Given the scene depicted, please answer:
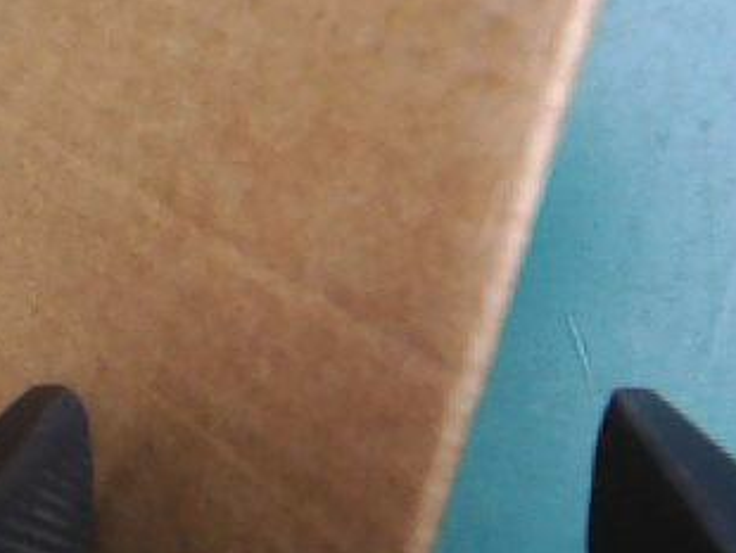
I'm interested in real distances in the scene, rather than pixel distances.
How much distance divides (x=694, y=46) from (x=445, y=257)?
11.7 centimetres

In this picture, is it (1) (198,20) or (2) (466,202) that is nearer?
(2) (466,202)

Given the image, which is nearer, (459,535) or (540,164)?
(540,164)

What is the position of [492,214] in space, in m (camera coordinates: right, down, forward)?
(0.009, -0.005, 0.087)

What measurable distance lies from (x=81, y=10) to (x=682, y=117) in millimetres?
102

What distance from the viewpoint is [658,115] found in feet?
0.639

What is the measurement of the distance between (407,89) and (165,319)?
0.139 feet

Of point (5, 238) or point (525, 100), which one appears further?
point (5, 238)

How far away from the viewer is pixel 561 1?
8.2 centimetres

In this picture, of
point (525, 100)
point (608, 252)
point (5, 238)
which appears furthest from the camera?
point (608, 252)

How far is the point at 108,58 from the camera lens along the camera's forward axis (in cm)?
13.7

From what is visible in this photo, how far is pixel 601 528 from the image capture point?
120mm

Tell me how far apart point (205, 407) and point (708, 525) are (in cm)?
4.8

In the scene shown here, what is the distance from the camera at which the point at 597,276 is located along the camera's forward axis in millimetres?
202

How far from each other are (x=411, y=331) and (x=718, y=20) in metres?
0.119

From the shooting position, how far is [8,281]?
158mm

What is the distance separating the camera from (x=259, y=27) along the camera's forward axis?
0.365 feet

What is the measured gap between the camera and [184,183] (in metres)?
0.121

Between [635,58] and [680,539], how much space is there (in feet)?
0.362

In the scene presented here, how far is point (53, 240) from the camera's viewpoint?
0.147 metres

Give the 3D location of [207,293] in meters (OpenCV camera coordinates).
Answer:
(-0.016, 0.002, 0.117)

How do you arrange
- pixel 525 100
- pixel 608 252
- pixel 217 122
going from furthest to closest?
pixel 608 252
pixel 217 122
pixel 525 100

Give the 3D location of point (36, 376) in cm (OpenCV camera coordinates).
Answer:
(-4.1, 1.2, 14.7)
